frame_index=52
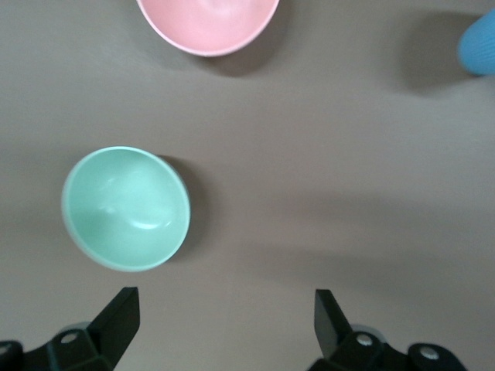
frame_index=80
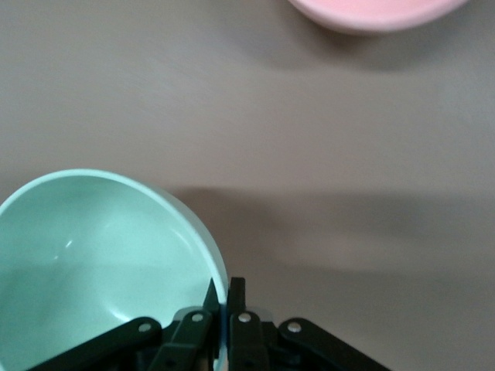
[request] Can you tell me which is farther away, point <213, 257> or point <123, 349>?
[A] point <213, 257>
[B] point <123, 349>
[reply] A
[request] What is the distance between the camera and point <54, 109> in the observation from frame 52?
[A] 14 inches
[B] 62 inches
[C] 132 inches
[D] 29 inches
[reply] A
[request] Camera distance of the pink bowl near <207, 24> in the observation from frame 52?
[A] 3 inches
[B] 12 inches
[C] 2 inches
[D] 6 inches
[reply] B
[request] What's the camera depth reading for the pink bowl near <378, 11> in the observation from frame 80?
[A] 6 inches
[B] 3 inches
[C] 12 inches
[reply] A
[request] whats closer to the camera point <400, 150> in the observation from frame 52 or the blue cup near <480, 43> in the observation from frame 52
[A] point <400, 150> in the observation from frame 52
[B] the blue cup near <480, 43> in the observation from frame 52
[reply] B
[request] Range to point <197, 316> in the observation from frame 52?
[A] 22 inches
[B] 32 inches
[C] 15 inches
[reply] C
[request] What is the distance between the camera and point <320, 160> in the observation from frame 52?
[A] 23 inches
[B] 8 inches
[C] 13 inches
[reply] C
